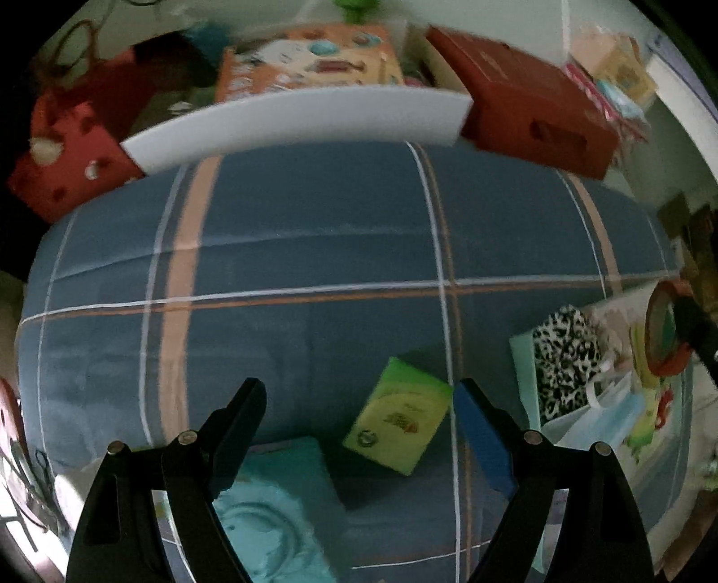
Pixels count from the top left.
<question>In terms of depth, which comes first from the camera: the point at (466, 443) or the point at (211, 177)?</question>
<answer>The point at (466, 443), it seems.</answer>
<question>Relative to the camera, is the point at (451, 530) nearer than the point at (172, 115)? Write 1 for yes and 0 for no.</question>
<answer>1</answer>
<question>The point at (402, 229) is how far from the camera?</question>
<answer>It's about 21.2 cm away.</answer>
<question>Estimate the camera's range to the point at (170, 381).</question>
<answer>Maybe 17.3 cm.</answer>
<question>How far into the scene is the point at (274, 257), counting from the camera?</question>
<answer>About 20.1 cm from the camera.</answer>
<question>Give me the direct distance from the point at (172, 115) to the point at (211, 177).</question>
<answer>Straight line: 14.4 cm.</answer>
<question>Measure the straight-line distance from the point at (451, 530) to the point at (402, 229).</question>
<answer>Around 24.5 cm.</answer>
<question>Give an estimate of the distance between the point at (466, 443) and the point at (170, 381).</question>
<answer>Around 22.8 cm.</answer>
